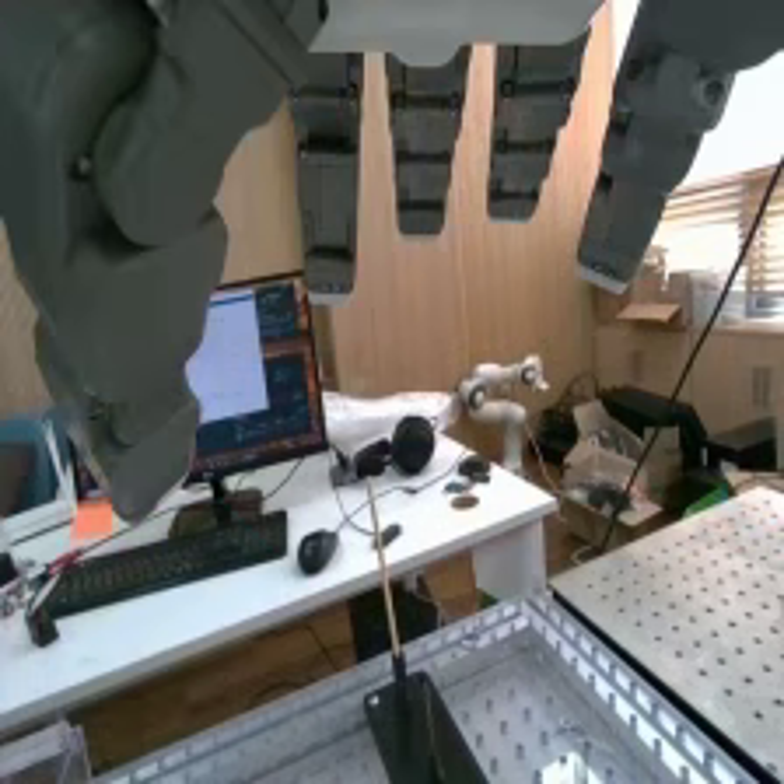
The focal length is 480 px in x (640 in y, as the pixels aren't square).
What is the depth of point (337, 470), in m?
1.224
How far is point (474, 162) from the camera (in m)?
2.858
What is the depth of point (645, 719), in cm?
40.9
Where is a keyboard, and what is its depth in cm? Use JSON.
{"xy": [99, 582], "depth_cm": 88.5}
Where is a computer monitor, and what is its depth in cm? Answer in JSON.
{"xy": [253, 372], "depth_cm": 107.8}
